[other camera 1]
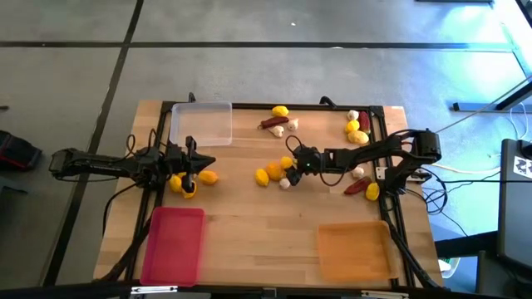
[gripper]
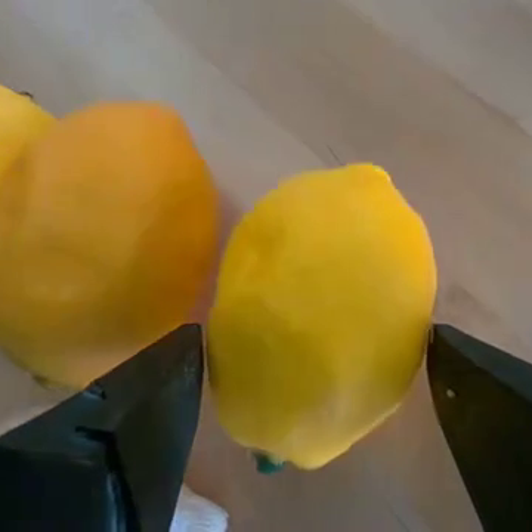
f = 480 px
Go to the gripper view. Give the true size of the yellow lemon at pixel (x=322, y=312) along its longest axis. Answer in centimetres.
6.7
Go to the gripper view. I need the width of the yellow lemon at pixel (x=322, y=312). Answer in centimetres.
4.5
